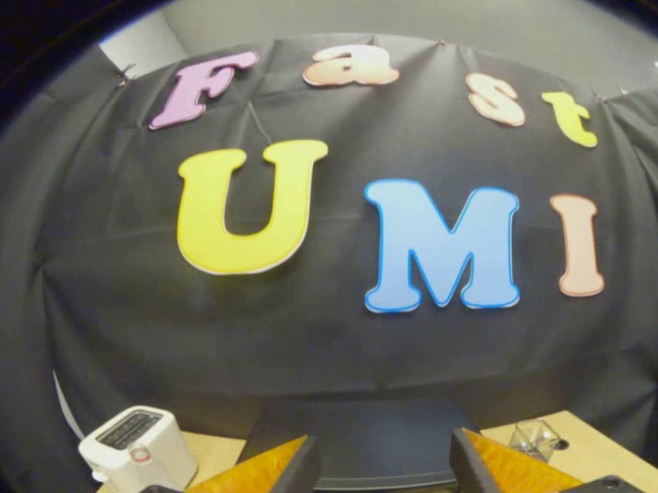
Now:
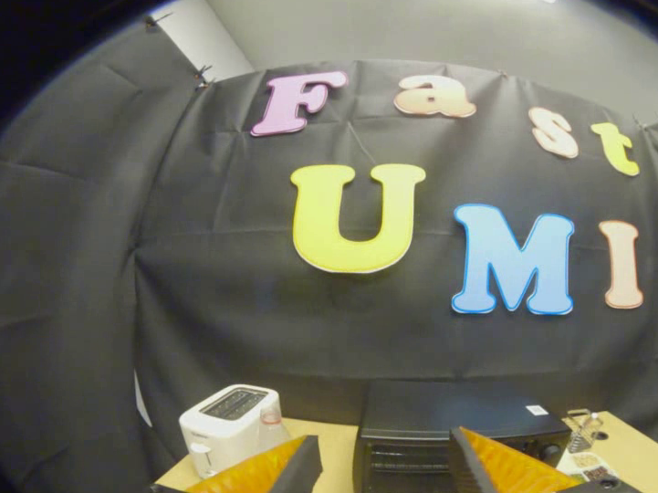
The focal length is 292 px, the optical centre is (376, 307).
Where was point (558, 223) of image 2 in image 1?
[498, 198]
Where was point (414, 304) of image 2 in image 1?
[321, 305]
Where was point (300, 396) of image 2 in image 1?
[204, 417]
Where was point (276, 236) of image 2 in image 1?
[167, 236]
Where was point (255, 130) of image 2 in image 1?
[154, 122]
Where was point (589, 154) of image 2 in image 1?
[538, 123]
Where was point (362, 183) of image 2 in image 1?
[254, 167]
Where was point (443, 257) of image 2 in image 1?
[354, 247]
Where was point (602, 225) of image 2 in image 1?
[554, 200]
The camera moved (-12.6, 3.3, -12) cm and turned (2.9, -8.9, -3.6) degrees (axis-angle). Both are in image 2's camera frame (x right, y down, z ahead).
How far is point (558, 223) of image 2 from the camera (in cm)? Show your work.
Match in image 1: (498, 198)
Lens distortion: too large to triangulate
Depth ≈ 70.1 cm
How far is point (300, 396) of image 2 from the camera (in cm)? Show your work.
Match in image 1: (204, 417)
Lens distortion: too large to triangulate
Depth ≈ 76.5 cm
